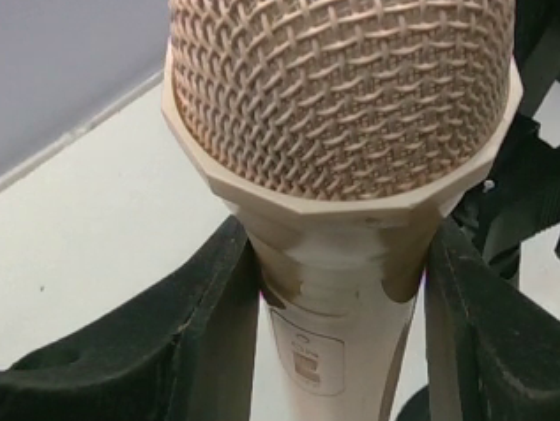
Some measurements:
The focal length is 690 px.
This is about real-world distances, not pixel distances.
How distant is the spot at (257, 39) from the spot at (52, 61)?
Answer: approx 64 centimetres
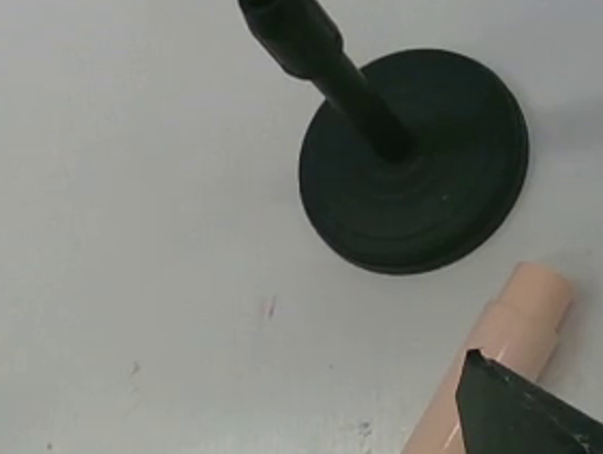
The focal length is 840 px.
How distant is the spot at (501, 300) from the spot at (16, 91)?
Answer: approx 37 centimetres
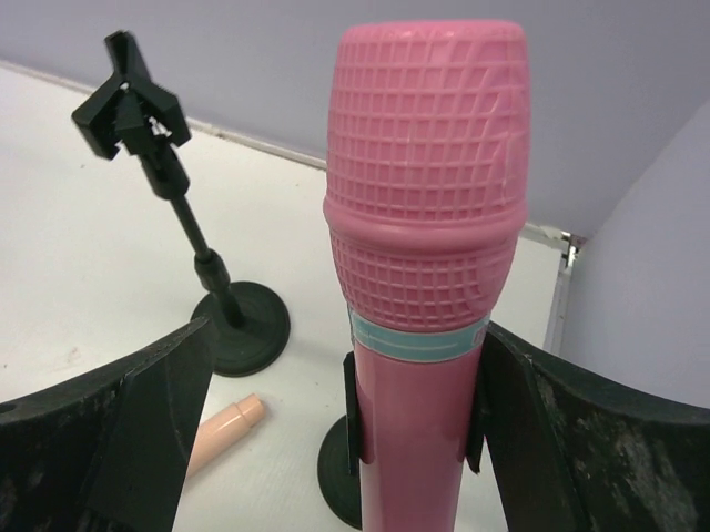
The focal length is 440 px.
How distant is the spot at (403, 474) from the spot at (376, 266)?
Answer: approx 7 centimetres
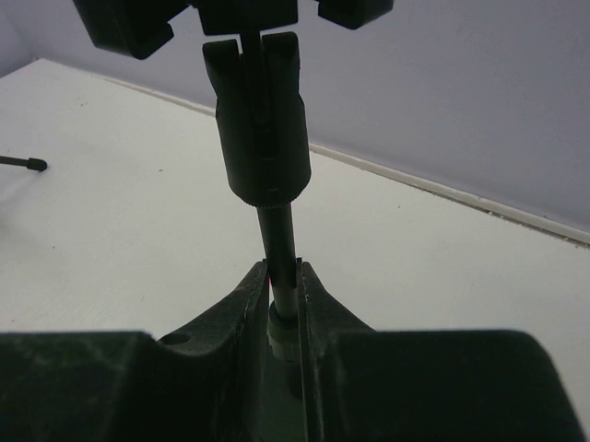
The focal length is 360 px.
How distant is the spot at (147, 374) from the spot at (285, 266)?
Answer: approx 10 centimetres
